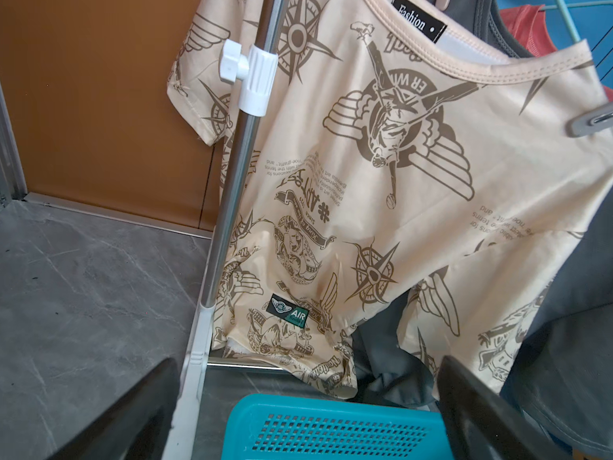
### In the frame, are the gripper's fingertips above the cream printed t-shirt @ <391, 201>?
No.

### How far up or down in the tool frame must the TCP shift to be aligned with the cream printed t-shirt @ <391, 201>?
1.0 in down.

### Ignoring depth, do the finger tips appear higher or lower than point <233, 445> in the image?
Higher.

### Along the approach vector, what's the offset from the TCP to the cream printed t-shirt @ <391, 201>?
8.0 in.

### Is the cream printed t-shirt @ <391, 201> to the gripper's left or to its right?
Right.

